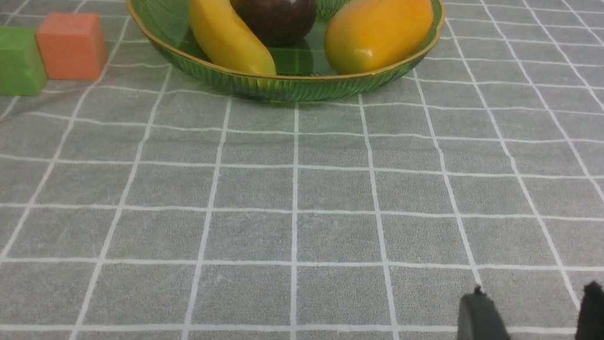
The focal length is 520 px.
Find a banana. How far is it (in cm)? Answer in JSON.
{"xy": [229, 41], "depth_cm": 38.0}
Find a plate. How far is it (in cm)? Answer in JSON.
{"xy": [306, 82], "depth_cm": 35.5}
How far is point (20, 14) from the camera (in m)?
0.455
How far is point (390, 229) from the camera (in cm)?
30.0
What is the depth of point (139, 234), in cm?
28.3
